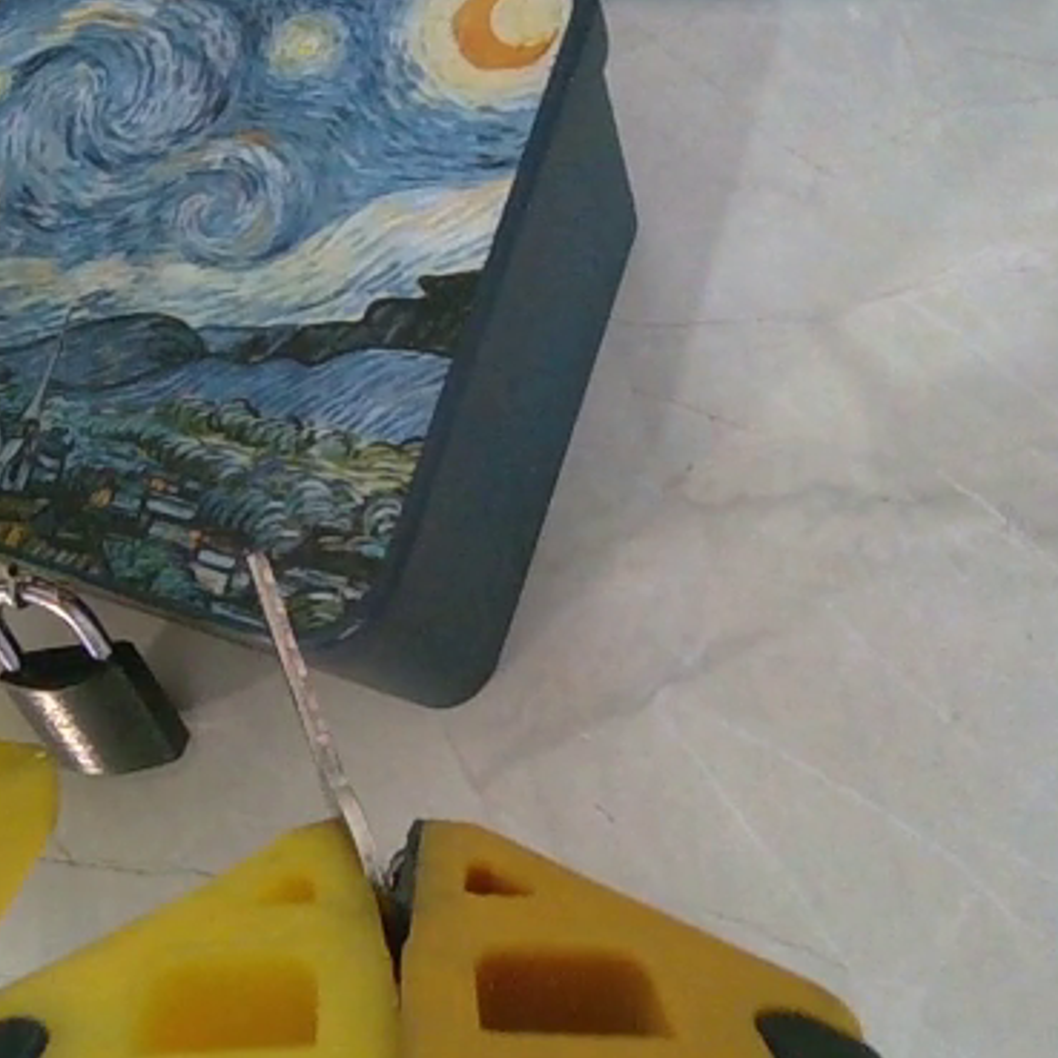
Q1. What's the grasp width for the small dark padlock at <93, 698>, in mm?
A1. 26 mm

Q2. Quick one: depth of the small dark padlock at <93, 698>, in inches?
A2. 9.0 in

